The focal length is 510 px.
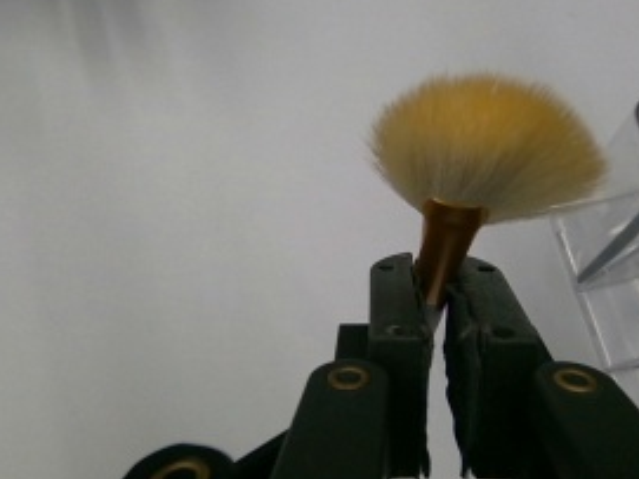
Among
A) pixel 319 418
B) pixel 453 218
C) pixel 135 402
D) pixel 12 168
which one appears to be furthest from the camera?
pixel 12 168

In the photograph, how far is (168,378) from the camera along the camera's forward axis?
0.257 m

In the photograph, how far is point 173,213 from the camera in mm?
285

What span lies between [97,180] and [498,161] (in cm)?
26.4

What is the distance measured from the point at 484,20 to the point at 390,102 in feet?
0.255

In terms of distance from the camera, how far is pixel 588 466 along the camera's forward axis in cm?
5.1

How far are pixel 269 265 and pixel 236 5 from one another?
6.55 inches

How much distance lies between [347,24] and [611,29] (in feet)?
0.503

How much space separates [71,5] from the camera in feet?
1.116

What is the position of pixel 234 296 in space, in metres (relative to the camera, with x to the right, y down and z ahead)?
(-0.042, 0.029, 0.265)

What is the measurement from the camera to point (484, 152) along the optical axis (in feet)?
0.266

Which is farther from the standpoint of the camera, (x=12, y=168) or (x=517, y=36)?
(x=12, y=168)

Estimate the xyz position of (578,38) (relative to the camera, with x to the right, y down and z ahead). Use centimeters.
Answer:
(14.9, -11.6, 28.2)

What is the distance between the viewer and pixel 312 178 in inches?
10.96

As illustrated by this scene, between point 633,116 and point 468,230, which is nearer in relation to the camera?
point 468,230

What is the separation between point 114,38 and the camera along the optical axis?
1.075 feet

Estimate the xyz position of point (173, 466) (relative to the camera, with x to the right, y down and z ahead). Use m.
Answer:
(-0.016, 0.026, 0.060)

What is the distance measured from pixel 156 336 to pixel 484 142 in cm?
22.1

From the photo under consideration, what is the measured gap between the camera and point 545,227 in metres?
0.251

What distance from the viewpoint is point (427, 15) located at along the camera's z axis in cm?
30.1

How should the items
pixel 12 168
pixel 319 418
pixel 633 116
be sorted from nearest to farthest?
pixel 319 418 < pixel 633 116 < pixel 12 168

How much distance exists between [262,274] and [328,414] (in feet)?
0.666

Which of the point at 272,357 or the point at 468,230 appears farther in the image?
the point at 272,357
